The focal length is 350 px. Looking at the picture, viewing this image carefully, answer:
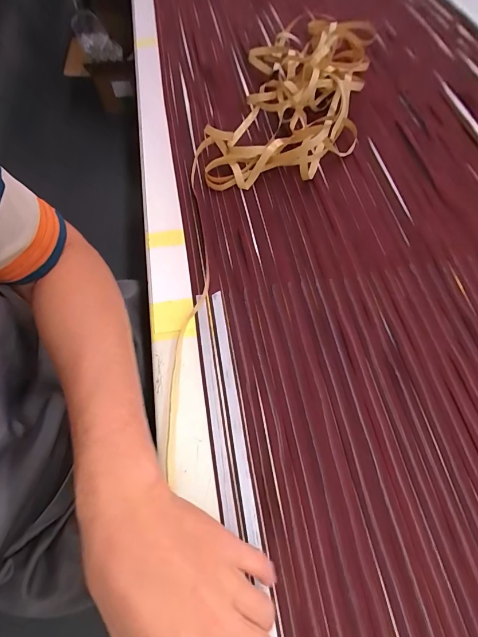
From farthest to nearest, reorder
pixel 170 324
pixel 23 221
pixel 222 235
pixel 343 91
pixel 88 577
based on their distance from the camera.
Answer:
pixel 343 91 → pixel 222 235 → pixel 170 324 → pixel 23 221 → pixel 88 577

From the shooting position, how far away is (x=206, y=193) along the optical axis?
1.498 feet

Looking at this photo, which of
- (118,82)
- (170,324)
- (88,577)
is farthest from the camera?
(118,82)

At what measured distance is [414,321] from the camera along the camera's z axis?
0.372 m

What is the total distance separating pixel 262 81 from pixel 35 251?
0.444 m

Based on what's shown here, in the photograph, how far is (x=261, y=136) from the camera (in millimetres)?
492

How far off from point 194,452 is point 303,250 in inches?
10.31

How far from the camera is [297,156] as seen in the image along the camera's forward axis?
434 mm

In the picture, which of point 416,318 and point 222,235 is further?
point 222,235

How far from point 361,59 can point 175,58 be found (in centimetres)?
30.3

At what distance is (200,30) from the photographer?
61.5 cm

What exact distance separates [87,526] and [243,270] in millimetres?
282

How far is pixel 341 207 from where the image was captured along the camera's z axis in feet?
1.421

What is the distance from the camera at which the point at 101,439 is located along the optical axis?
221mm

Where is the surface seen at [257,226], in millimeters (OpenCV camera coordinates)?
(24, -117, 439)

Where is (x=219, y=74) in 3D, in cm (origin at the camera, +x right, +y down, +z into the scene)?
(-3.1, -39.3, 55.9)

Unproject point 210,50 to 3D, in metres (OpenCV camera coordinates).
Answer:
(-0.048, -0.450, 0.580)

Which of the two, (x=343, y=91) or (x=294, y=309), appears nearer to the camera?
(x=294, y=309)

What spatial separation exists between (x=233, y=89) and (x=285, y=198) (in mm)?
220

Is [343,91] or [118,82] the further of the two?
[118,82]

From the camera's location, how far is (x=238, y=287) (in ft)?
1.272

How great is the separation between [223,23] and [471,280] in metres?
0.597

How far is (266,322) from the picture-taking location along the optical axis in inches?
14.73
